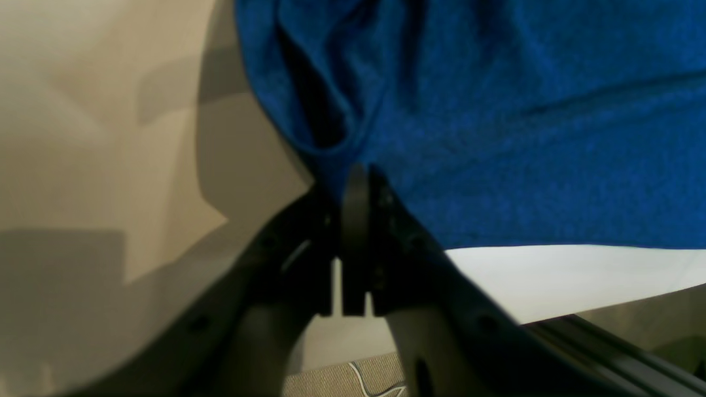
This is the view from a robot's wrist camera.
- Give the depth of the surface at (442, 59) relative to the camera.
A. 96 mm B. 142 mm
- B
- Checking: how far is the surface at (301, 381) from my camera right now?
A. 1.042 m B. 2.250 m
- A
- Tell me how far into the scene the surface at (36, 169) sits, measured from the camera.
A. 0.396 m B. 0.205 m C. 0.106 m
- C
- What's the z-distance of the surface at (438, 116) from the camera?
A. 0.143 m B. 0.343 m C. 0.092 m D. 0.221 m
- A
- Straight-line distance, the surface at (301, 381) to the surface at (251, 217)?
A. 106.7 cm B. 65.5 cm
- A
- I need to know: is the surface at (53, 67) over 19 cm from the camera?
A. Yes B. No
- B
